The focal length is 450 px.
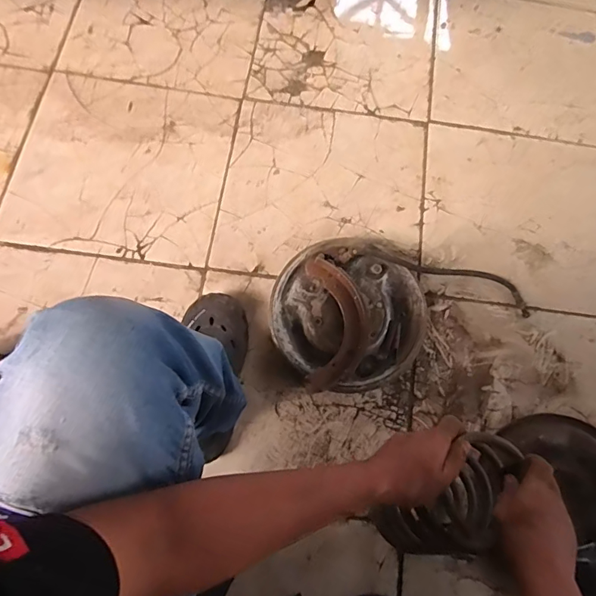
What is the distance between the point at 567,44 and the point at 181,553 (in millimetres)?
1294

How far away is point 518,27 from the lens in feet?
3.546

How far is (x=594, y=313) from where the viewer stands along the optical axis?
32.73 inches

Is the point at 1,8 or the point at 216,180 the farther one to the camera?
the point at 1,8

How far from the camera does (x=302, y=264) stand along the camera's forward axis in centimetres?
81.5

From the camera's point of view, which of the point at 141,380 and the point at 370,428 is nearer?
the point at 141,380

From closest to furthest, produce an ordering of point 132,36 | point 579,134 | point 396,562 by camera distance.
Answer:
point 396,562 < point 579,134 < point 132,36

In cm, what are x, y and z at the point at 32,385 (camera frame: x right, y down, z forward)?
(-17.8, 6.1, 32.1)

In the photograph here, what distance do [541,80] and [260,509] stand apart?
1114 millimetres

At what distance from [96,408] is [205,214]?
645 millimetres

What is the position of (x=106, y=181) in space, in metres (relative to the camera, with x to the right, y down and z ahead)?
(-0.374, -0.227, 0.952)

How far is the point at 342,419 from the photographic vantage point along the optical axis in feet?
2.541

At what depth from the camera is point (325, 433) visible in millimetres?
766

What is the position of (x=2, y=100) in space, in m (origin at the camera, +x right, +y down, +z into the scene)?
(-0.613, -0.409, 1.040)

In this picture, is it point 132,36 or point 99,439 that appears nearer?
point 99,439

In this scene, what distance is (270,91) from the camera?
1.040 meters

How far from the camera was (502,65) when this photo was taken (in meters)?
1.043

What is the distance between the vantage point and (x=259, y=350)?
2.691 feet

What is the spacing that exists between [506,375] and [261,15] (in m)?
0.982

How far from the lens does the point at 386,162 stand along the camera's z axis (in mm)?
961

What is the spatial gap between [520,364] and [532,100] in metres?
0.619

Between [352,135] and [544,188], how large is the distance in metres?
0.422

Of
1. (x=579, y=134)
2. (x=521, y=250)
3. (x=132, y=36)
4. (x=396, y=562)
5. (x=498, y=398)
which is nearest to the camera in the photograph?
(x=396, y=562)
